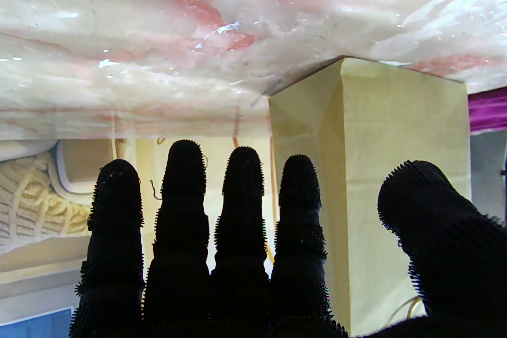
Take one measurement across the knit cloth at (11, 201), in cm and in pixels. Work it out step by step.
Actual size ≈ 15.8 cm
Endpoints: (4, 161), (19, 247)
Apparent size = √((19 - 4)² + (247 - 161)²) = 87 px
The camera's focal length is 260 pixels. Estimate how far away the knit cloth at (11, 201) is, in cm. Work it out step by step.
Distance = focal length × actual size / apparent size = 260 × 15.8 / 87 = 47.2 cm
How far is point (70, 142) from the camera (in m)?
0.495
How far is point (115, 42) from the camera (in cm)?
16.8
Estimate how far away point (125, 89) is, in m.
0.250
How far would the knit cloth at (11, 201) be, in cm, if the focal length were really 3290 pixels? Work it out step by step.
Distance = focal length × actual size / apparent size = 3290 × 15.8 / 87 = 597.5 cm
